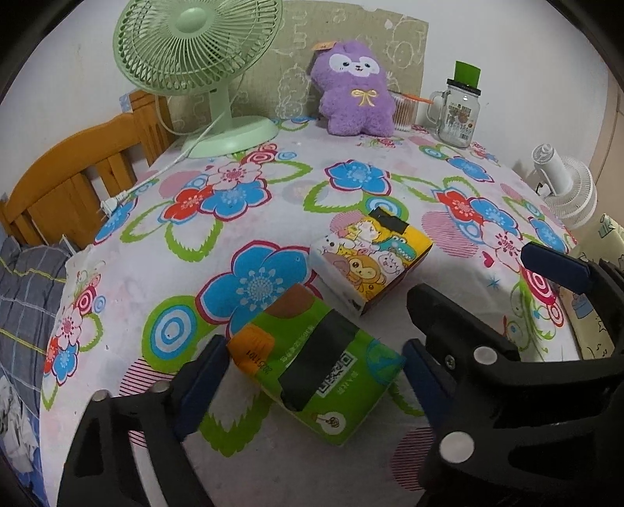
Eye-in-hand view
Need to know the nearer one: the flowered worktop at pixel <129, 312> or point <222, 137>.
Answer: The flowered worktop at pixel <129, 312>.
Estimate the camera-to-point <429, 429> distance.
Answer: Roughly 99 mm.
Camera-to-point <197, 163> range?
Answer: Roughly 294 mm.
